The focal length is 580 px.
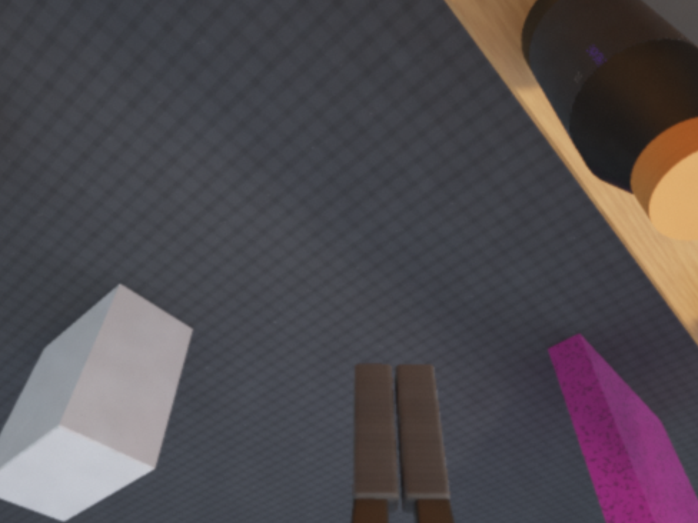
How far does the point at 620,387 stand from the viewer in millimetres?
1664

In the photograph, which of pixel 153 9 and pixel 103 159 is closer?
pixel 153 9

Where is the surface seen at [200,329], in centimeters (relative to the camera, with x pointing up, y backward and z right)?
(-19.1, -161.3, -41.5)

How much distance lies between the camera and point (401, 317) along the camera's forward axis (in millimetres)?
1584

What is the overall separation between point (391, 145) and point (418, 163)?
0.252 feet

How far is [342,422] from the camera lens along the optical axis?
6.273 feet

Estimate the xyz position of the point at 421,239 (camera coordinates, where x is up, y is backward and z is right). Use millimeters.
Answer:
(53, -1403, 176)

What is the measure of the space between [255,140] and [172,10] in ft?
0.948

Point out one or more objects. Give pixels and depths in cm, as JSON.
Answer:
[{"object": "bottle", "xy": [645, 107], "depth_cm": 15.6}]

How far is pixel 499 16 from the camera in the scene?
0.762ft

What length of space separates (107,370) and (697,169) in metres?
1.377

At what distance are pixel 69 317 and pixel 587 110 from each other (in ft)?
5.422

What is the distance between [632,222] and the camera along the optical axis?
29.9cm

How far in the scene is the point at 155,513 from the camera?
2336 millimetres

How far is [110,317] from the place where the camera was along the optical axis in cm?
141.4

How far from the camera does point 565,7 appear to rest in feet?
0.677
